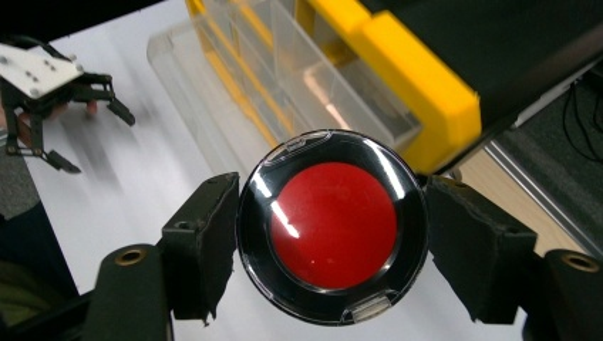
[request] closer one? the point at column 17, row 128 / the point at column 460, row 127
Use a full sentence.
[reply] Of the point at column 17, row 128 and the point at column 460, row 127, the shallower in depth is the point at column 460, row 127.
[request] Please report the distance between the lens and the point at column 199, row 233. Use a full sentence.
[reply] The distance between the lens and the point at column 199, row 233 is 6.6 centimetres.
[request] distance from camera to the point at column 188, row 209? Use a full sentence.
[reply] The distance from the camera to the point at column 188, row 209 is 7.4 centimetres.
[request] Next, the distance between the point at column 289, row 225 and the point at column 199, row 233. Use a full sentence.
[reply] The point at column 199, row 233 lies at a distance from the point at column 289, row 225 of about 2.5 centimetres.
[request] Depth estimate for the point at column 289, row 225, please. Use a full sentence.
[reply] From the look of it, the point at column 289, row 225 is 8.2 centimetres from the camera.
